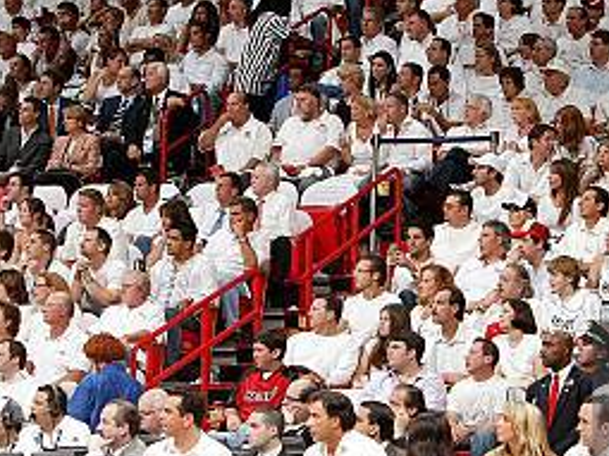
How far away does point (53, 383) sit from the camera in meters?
18.8

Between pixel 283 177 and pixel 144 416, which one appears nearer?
pixel 144 416

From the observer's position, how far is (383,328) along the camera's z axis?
17.8 meters

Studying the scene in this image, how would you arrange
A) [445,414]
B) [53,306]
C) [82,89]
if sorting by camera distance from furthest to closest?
[82,89], [53,306], [445,414]

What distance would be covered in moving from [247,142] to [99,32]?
358cm

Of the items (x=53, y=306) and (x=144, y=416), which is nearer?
(x=144, y=416)

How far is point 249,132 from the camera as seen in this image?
2285cm

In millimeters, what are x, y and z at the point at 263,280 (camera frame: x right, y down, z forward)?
(-307, 398, 20614)

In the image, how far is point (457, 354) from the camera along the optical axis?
17924mm

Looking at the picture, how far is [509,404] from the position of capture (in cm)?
1508

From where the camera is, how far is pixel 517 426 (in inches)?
581

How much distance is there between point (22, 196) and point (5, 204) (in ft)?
1.02

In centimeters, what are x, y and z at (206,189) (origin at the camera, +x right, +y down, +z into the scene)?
(-79, -31, 2191)

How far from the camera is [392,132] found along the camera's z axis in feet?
72.4

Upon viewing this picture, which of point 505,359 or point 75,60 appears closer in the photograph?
point 505,359

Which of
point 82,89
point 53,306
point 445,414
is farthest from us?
point 82,89

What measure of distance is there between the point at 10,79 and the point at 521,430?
37.7ft

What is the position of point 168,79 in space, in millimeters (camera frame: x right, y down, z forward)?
(-1205, -1313, 24174)

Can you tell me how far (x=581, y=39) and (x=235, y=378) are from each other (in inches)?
181

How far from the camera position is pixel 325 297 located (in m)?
19.3

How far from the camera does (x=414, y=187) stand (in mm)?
21345

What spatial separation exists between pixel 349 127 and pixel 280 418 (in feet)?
21.5

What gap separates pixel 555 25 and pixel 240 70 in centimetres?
292
